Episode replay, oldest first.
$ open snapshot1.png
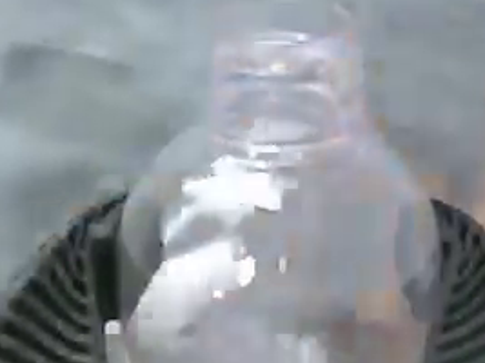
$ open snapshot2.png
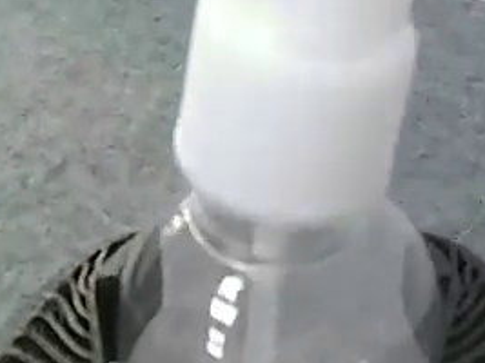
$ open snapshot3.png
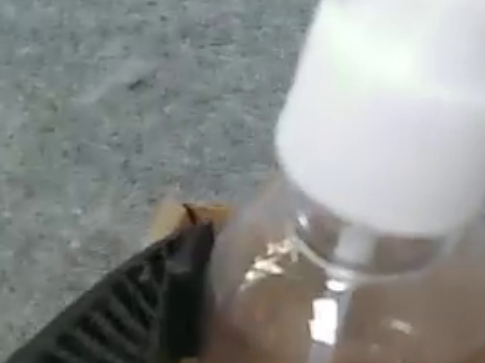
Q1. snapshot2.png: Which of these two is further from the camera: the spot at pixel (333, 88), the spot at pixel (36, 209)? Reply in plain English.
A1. My answer is the spot at pixel (36, 209).

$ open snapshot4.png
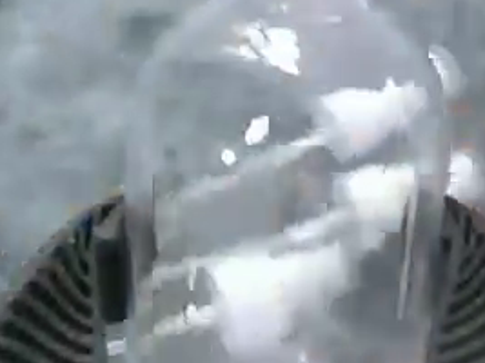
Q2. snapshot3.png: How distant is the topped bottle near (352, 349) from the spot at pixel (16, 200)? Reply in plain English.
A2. Straight line: 15.2 cm.

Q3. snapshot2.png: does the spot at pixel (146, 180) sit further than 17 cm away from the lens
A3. yes

